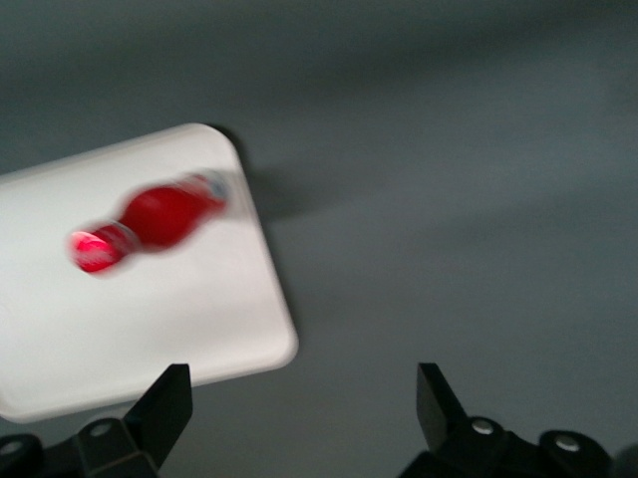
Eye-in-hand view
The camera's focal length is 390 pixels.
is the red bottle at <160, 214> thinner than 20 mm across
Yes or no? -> no
